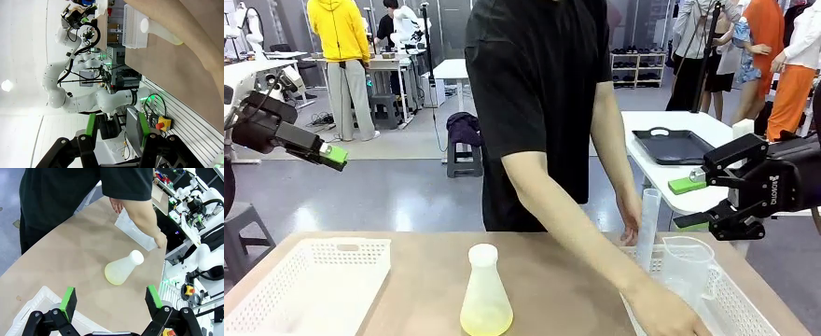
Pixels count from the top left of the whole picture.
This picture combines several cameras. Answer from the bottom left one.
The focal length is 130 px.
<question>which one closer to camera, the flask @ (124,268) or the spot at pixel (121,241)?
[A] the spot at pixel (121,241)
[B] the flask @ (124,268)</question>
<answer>B</answer>
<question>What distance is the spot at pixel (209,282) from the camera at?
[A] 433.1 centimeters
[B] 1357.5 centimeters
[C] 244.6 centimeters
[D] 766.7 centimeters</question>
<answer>C</answer>
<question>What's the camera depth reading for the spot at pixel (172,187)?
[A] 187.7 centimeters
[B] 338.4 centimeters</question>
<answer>B</answer>
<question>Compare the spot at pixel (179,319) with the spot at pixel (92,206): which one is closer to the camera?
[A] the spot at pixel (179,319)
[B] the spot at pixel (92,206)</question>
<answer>A</answer>
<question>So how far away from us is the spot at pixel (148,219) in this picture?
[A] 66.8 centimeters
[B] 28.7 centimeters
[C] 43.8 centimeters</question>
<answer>C</answer>
